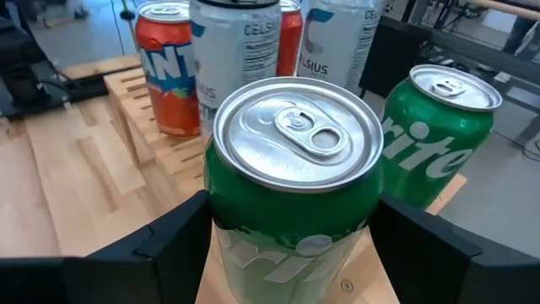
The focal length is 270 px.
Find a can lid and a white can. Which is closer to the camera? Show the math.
Can lid: at (299, 130), depth ≈ 8.6 cm
White can: at (234, 29), depth ≈ 15.2 cm
Comparison: 8.6 < 15.2
Answer: can lid
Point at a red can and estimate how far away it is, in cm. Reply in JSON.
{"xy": [162, 29], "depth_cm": 21.9}
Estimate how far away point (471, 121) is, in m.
0.158
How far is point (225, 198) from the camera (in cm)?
8.3
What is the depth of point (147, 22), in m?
0.221
